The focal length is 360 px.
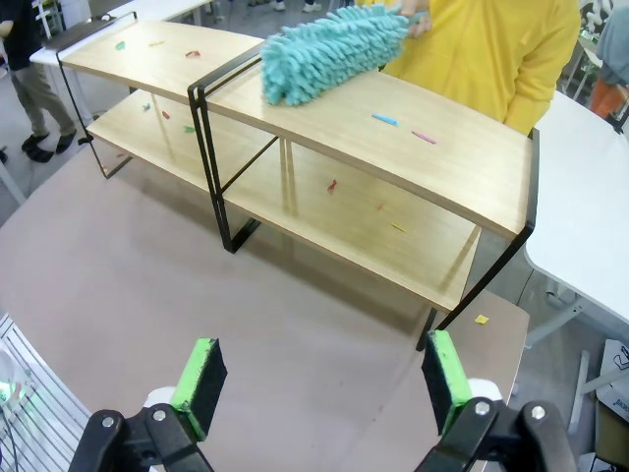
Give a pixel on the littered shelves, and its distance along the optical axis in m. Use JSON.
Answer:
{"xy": [462, 167], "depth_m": 0.363}

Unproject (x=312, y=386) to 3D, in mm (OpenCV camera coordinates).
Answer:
(-5, 236, 543)

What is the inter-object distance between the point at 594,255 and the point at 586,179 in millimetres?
355

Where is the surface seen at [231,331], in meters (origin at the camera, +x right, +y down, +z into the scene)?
(-0.145, 0.156, 0.587)

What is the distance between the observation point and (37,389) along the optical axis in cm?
58.9

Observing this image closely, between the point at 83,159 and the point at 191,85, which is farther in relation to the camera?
the point at 83,159

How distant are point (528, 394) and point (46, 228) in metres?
1.880

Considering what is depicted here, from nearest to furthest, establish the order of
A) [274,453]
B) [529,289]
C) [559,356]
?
[274,453] < [559,356] < [529,289]

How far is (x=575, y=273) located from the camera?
2.415ft

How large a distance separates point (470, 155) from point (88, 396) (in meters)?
0.692

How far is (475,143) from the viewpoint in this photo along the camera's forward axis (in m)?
0.392

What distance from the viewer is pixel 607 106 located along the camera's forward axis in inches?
79.08

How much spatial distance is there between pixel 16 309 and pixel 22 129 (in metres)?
2.485

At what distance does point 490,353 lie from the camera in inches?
22.95

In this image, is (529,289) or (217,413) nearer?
(217,413)

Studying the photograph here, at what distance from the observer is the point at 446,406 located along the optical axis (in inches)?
3.73

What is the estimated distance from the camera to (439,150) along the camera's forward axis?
0.374 meters

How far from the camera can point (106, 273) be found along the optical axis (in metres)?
0.628
